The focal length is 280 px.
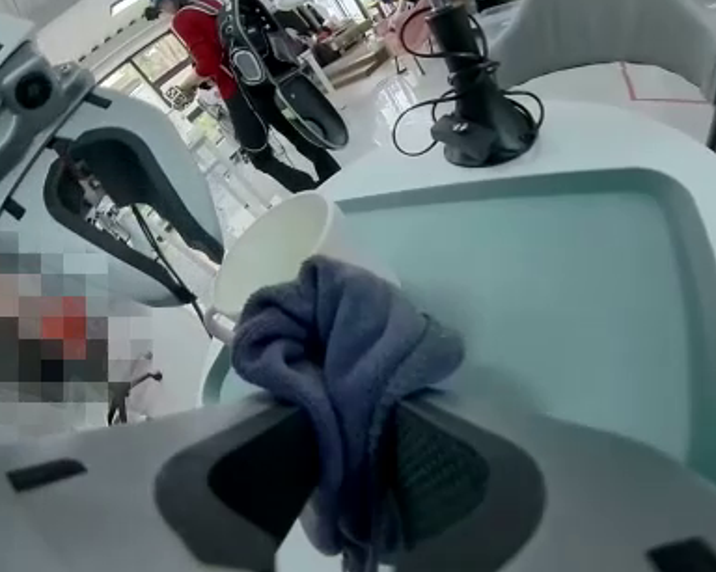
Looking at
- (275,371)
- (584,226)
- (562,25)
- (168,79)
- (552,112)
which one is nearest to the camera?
(275,371)

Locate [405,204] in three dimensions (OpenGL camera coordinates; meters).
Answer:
(0.046, 0.078, -0.258)

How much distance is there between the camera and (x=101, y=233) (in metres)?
0.095

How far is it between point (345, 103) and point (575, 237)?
10.726ft

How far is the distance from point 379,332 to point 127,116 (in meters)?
0.154

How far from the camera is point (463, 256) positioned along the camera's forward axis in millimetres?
195

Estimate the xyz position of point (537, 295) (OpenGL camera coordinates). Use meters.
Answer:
(0.106, -0.008, -0.152)

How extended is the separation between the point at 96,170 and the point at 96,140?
1.9 cm

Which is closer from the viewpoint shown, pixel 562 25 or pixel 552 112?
pixel 552 112

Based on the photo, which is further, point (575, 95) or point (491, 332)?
point (575, 95)

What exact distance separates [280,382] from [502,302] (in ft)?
0.439

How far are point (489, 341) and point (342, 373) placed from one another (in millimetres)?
99

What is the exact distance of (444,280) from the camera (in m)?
0.192

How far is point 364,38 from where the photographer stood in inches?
126.38

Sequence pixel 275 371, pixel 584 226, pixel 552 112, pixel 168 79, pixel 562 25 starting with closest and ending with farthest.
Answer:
pixel 275 371 < pixel 584 226 < pixel 552 112 < pixel 562 25 < pixel 168 79

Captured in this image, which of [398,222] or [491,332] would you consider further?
[398,222]

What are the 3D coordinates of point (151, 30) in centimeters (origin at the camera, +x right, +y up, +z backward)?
(-312.3, 372.6, -255.7)

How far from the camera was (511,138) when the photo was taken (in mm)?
206

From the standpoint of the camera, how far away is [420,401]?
9.2cm

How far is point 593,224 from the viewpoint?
0.496ft

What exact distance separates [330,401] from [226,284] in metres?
0.094

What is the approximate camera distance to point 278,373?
0.312 feet

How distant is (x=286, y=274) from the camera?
0.534ft
